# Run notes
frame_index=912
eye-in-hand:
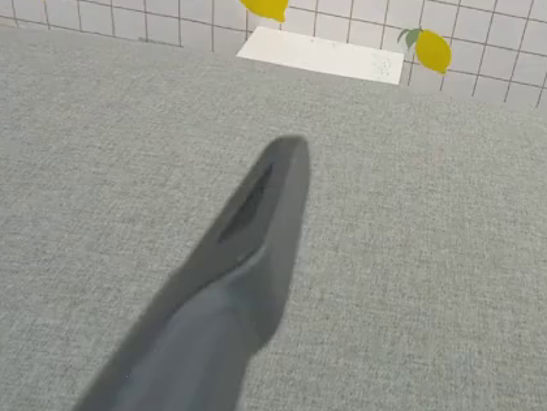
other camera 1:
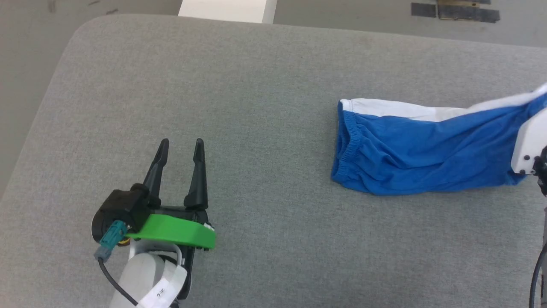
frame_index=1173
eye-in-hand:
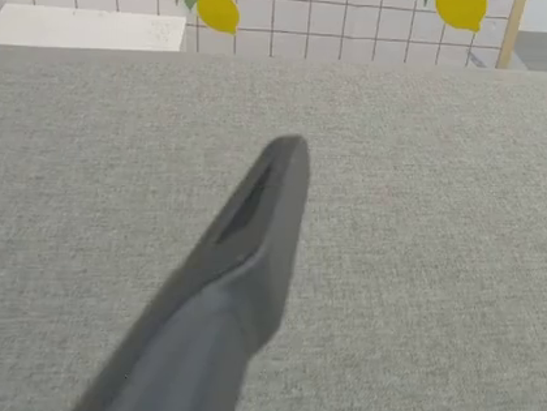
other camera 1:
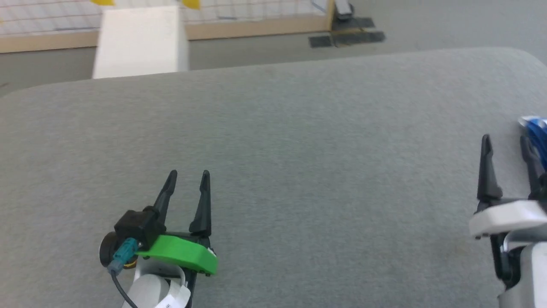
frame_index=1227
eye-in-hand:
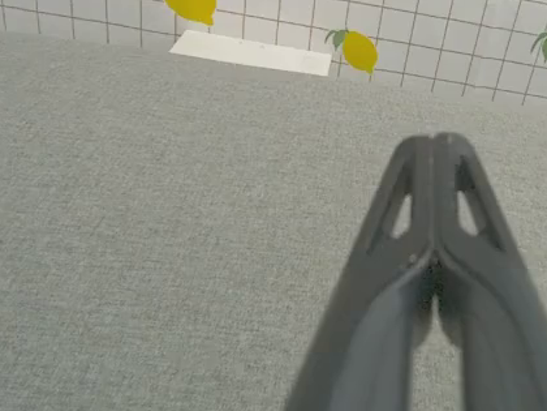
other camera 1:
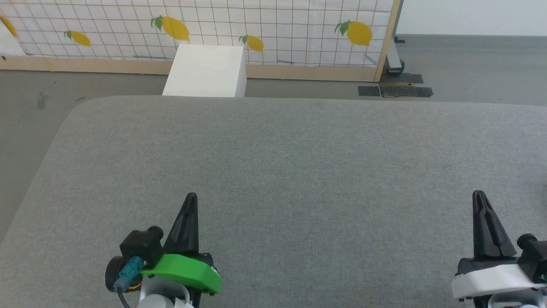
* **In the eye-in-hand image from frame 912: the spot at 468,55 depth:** 85.8 cm
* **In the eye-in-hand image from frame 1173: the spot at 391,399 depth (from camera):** 20.2 cm
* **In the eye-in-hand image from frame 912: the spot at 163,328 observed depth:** 8.0 cm
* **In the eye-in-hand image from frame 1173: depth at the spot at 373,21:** 86.3 cm
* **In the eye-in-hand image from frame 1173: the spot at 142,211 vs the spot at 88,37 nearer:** the spot at 142,211
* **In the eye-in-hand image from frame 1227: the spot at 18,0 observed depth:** 98.1 cm
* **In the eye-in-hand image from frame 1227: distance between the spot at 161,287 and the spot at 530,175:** 20.9 cm
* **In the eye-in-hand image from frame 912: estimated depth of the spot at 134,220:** 28.5 cm
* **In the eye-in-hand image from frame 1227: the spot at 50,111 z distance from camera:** 37.4 cm
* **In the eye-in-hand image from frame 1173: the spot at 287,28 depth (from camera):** 87.1 cm
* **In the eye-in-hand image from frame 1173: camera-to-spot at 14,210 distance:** 26.0 cm
